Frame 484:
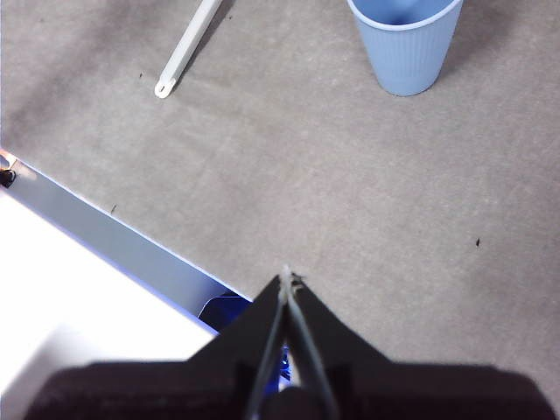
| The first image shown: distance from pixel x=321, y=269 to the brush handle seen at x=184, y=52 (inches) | 11.4 |
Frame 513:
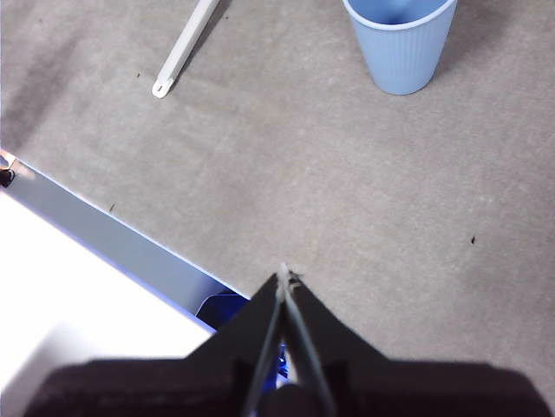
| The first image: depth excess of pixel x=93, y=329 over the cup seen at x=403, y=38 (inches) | 4.4 |
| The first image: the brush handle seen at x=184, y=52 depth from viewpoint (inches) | 17.5 |
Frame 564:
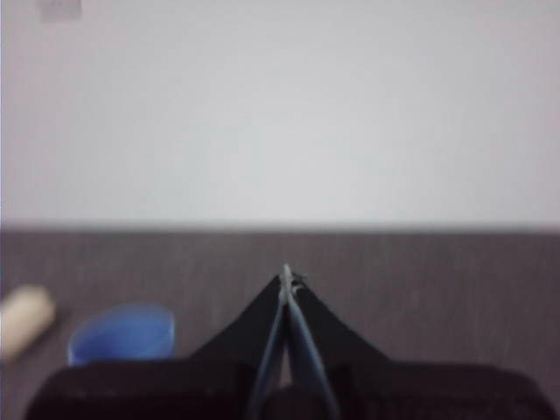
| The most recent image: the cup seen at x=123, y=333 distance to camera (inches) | 14.7 |
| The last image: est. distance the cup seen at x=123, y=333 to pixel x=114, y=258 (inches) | 16.1 |
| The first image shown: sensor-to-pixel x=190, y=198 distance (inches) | 15.8 |
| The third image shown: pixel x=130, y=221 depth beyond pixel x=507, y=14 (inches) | 7.7 |
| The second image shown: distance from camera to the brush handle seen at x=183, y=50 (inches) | 17.5 |
